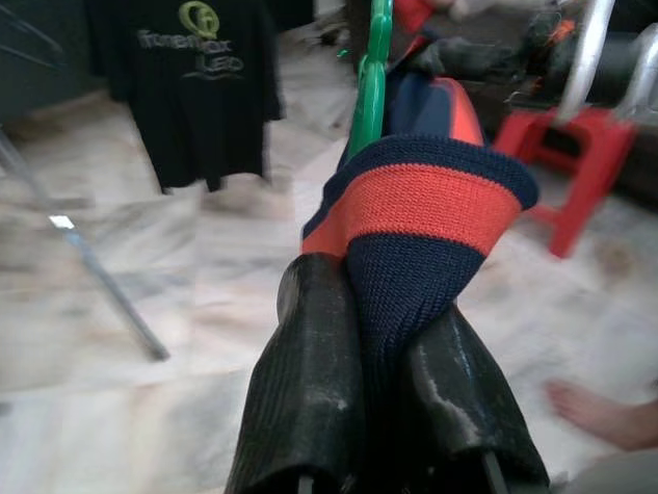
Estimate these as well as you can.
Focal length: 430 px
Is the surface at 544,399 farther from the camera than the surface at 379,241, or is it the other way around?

the surface at 544,399

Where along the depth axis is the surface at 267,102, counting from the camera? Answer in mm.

around 1015 millimetres

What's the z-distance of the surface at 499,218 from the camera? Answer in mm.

around 67 millimetres

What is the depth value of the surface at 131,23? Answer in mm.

around 882 millimetres

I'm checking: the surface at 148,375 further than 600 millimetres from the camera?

yes

